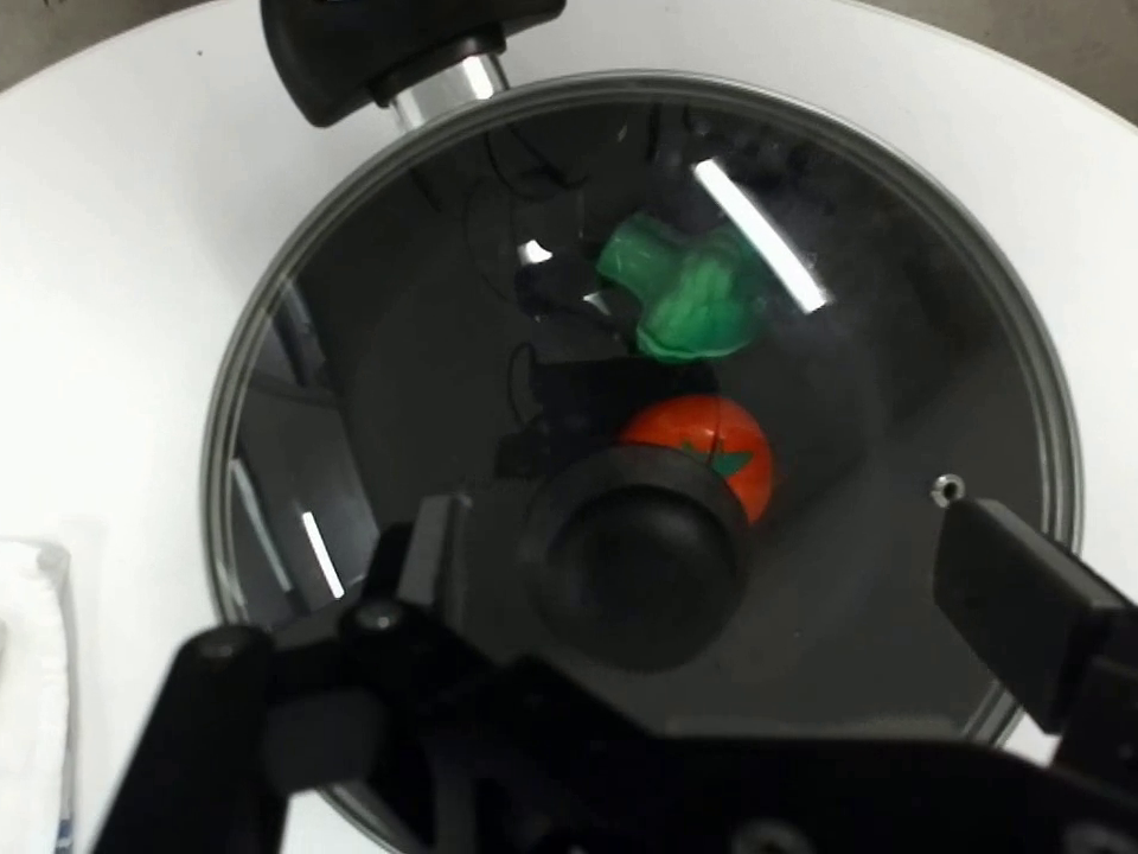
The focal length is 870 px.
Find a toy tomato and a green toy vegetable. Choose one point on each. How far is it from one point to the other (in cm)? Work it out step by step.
Toy tomato: at (722, 441), depth: about 33.2 cm
Green toy vegetable: at (692, 290), depth: about 31.9 cm
Offset in the image plane: about 5.8 cm
Depth offset = 33.2 - 31.9 = 1.3 cm
Distance = sqrt(offset in the image plane^2 + depth offset^2) = sqrt(5.8^2 + 1.3^2) = 5.9 cm
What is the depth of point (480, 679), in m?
0.097
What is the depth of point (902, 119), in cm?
33.0
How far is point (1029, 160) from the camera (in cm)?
33.0
